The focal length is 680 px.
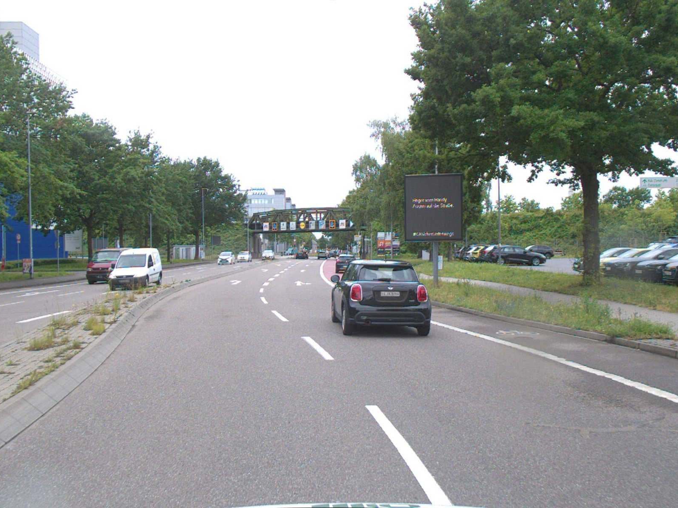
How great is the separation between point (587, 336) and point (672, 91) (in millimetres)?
16581

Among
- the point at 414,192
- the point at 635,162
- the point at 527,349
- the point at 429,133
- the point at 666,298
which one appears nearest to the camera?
the point at 527,349

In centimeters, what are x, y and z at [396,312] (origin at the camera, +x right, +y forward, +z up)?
(103, 1223, -99)

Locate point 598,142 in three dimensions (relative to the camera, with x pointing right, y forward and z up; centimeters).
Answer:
(903, 2395, 371)

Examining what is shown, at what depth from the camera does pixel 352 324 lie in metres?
12.3

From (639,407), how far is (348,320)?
257 inches

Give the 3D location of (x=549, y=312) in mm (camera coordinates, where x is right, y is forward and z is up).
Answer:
(4962, 16192, -1315)

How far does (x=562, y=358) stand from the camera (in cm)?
1051

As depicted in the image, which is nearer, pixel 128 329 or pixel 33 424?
pixel 33 424

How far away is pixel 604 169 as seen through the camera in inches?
1042

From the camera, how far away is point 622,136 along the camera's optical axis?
21124 mm

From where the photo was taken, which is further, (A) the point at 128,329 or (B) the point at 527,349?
(A) the point at 128,329

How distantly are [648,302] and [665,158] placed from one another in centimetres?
675

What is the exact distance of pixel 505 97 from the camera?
2077 cm

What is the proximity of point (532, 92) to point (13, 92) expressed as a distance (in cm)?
3503

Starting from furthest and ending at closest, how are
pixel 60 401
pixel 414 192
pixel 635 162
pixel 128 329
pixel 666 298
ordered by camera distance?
pixel 414 192
pixel 635 162
pixel 666 298
pixel 128 329
pixel 60 401

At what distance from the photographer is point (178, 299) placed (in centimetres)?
2321

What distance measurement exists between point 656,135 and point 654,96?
22.6 ft

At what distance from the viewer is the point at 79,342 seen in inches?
382

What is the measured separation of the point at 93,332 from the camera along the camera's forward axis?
38.5 feet

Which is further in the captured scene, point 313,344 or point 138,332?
point 138,332

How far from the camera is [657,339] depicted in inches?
477

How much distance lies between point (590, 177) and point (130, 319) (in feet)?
60.1
